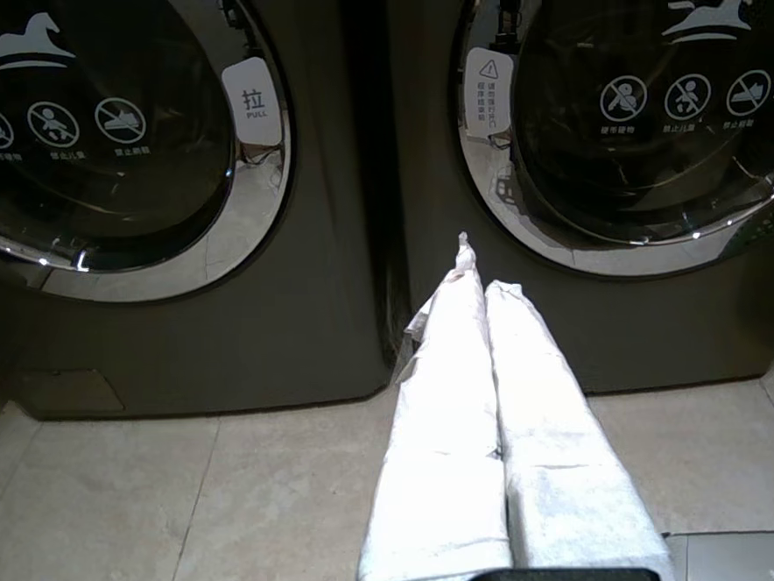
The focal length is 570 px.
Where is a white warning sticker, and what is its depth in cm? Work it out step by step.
Position in the image: (489, 67)
Endpoints: (484, 136), (490, 50)
Span in pixels = √((490 − 484)² + (136 − 50)²) = 86 px
True span ≈ 9.6 cm
Depth = focal length × true span / span in pixels = 570 × 9.6 / 86 = 63.6 cm
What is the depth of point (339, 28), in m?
0.630
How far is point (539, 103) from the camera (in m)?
0.671
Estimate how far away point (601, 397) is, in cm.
106.0
